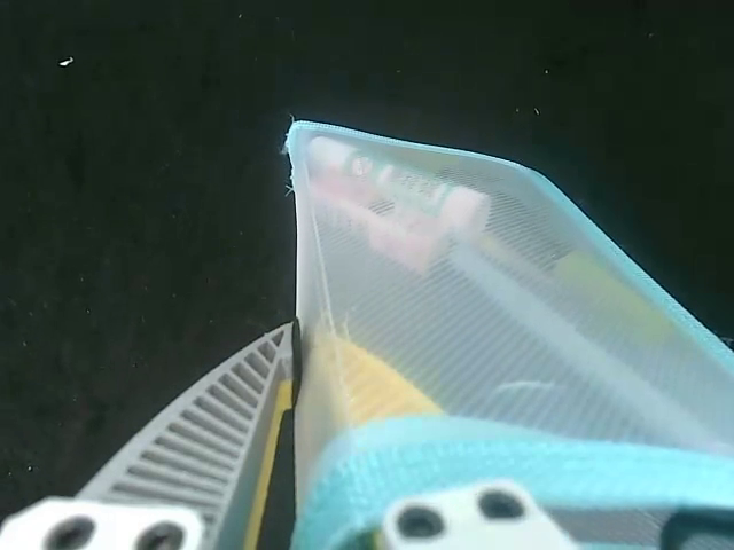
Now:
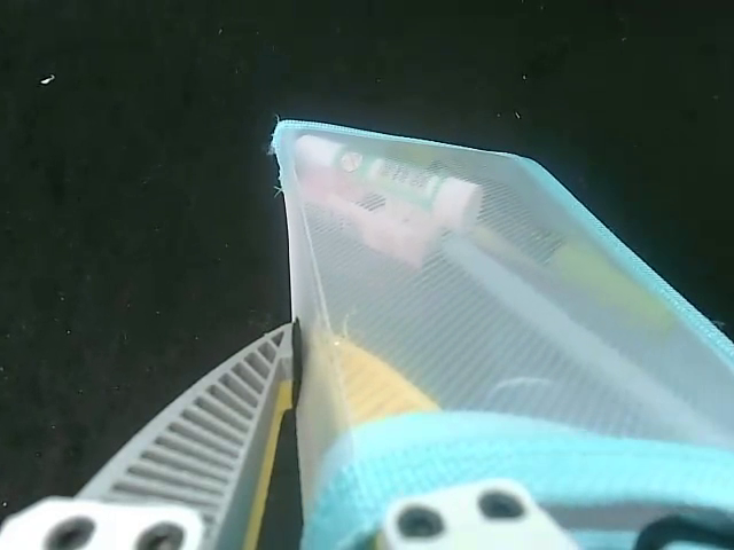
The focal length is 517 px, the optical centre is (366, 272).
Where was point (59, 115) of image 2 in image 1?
[77, 98]
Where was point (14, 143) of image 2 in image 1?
[33, 126]
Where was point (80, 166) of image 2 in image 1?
[99, 152]
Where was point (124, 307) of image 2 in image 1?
[142, 291]
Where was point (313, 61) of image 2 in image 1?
[332, 52]
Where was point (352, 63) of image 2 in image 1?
[371, 56]
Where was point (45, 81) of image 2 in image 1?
[64, 63]
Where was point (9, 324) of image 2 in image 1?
[32, 303]
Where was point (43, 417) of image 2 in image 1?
[65, 392]
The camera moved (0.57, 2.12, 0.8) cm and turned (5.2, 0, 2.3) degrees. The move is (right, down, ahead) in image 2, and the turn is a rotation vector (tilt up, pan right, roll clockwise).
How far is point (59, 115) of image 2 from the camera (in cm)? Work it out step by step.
In image 1: (77, 98)
Lens distortion: small
With the camera's turn undone = (77, 98) rotated by (-5.2, 0, -2.3) degrees = (78, 160)
Disparity in y = 160 - 115 = 45 px
Pixels from centre = 160 - 272 = -112 px
Depth = (focal length * move down - pixels from centre * move ahead) / disparity = (517 * 2.12 - (-112) * 0.8) / 45 = (1096.04 - (-89.6)) / 45 = 1185.64 / 45 = 26.3 cm
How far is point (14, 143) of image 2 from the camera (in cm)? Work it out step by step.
In image 1: (33, 126)
Lens distortion: small
With the camera's turn undone = (33, 126) rotated by (-5.2, 0, -2.3) degrees = (35, 189)
Disparity in y = 189 - 143 = 46 px
Pixels from centre = 189 - 272 = -83 px
Depth = (focal length * move down - pixels from centre * move ahead) / disparity = (517 * 2.12 - (-83) * 0.8) / 46 = (1096.04 - (-66.4)) / 46 = 1162.44 / 46 = 25.3 cm
